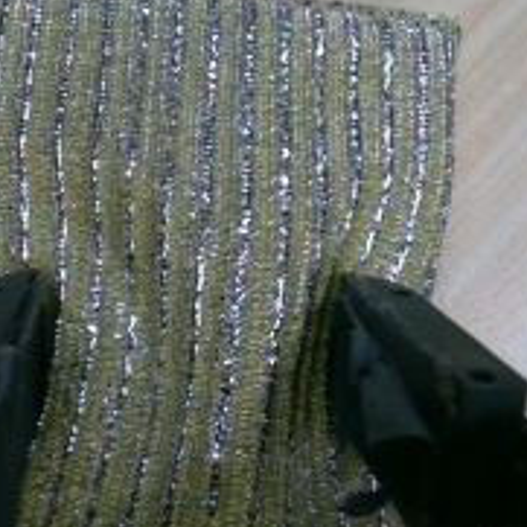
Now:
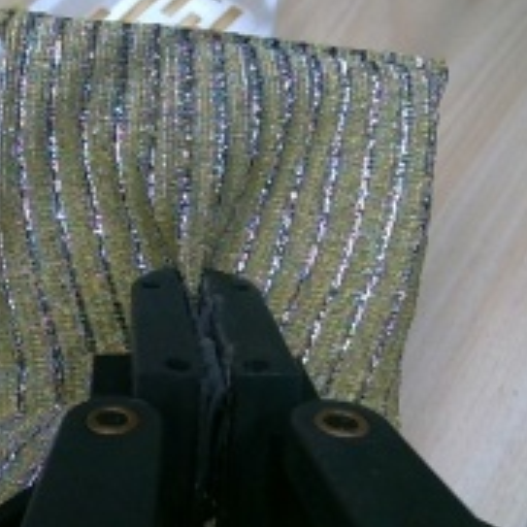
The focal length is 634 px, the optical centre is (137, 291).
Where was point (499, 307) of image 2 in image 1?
out of view
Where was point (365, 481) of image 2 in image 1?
on the gripper
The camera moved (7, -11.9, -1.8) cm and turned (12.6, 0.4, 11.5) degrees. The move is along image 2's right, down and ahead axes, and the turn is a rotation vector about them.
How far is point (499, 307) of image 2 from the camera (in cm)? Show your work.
In image 1: out of view, so can't triangulate
Depth ≈ 18.0 cm
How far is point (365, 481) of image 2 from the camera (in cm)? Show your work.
In image 1: it moves with the camera, so can't triangulate
Depth ≈ 6.3 cm
